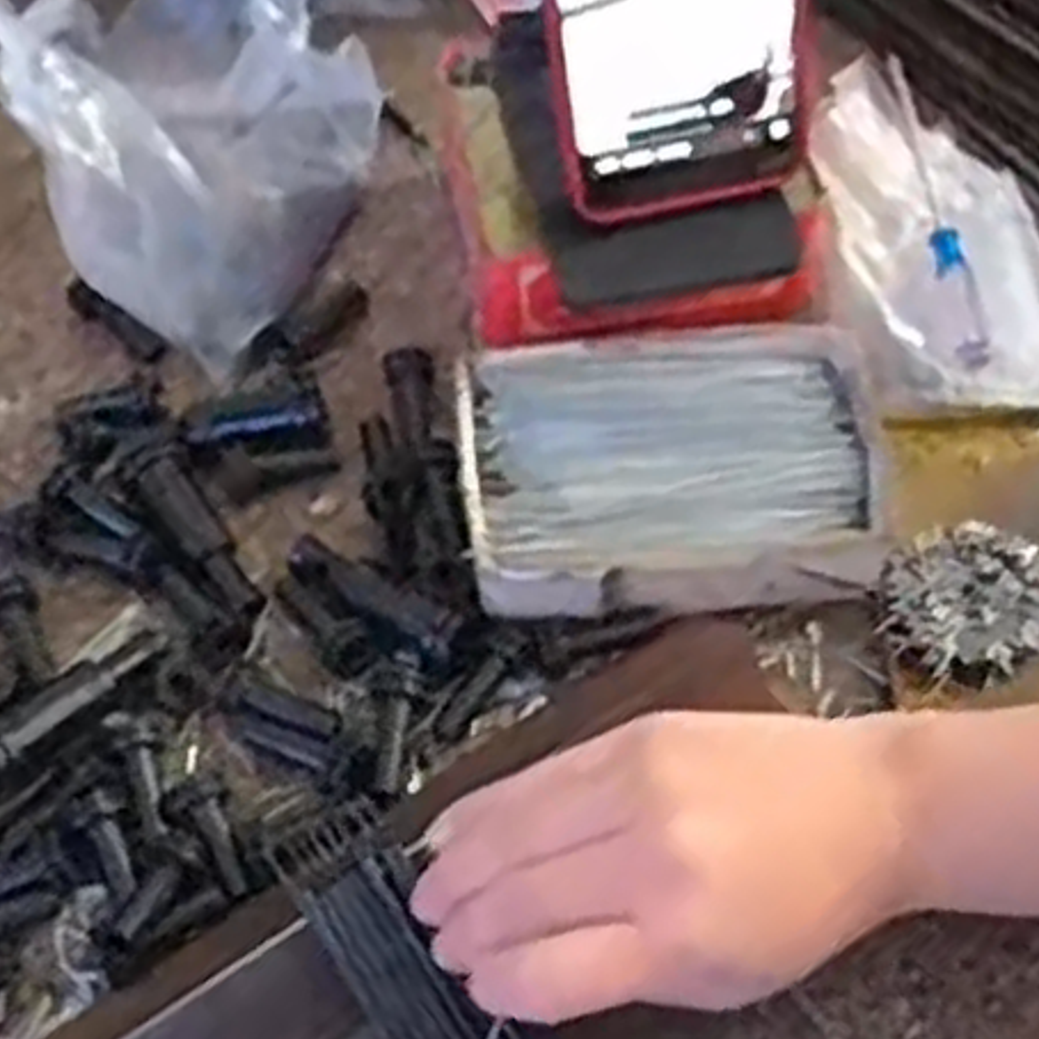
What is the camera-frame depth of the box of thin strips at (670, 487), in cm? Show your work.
Edge pixels: (462, 490), (884, 457)
Actual span across the view ~ 13.5 cm
Apparent span = sqrt((884 - 462)**2 + (490 - 457)**2) = 423 px
Focal length ~ 1480 px
Distance from the camera = focal length * actual span / apparent span = 1480 * 13.5 / 423 = 47.2 cm
